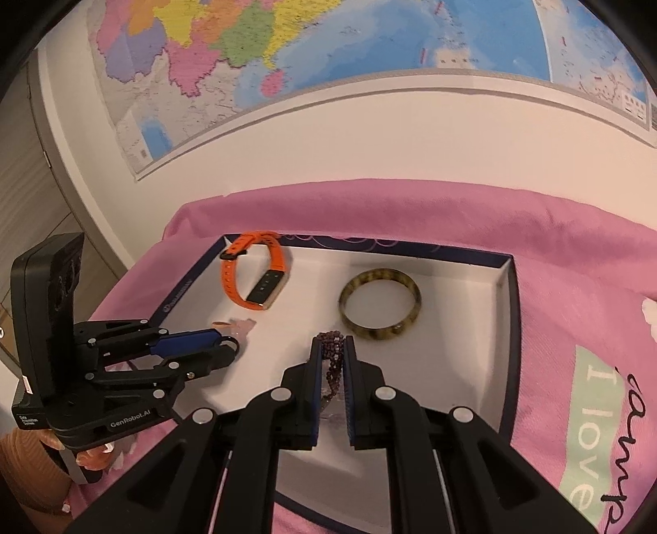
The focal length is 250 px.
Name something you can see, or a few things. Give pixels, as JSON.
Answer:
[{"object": "brown-yellow bangle", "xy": [380, 310]}, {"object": "orange watch band", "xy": [251, 279]}, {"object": "printed label", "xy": [591, 431]}, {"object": "dark purple beaded bracelet", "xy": [334, 355]}, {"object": "pink cloth", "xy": [583, 288]}, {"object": "map", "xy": [288, 54]}]

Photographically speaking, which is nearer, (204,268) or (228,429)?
(228,429)

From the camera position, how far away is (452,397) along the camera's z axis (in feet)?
0.412

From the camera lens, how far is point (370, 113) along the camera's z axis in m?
0.201

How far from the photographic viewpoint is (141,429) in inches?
3.48

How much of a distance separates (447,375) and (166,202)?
24.60 inches

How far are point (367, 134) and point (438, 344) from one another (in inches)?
8.10

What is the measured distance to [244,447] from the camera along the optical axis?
0.178 ft

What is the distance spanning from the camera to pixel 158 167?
0.396 meters

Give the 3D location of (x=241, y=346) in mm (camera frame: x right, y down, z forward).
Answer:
(-72, 51, 194)

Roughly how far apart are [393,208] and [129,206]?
0.833m

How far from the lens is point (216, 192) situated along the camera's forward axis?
0.382 m

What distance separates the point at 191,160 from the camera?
0.347 metres

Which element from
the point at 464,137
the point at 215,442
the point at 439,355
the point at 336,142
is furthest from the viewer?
the point at 336,142

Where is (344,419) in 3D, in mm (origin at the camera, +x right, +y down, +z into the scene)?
(9, 80, 135)

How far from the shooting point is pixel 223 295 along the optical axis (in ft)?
0.811

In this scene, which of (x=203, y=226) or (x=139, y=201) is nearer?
(x=203, y=226)

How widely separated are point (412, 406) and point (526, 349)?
117mm
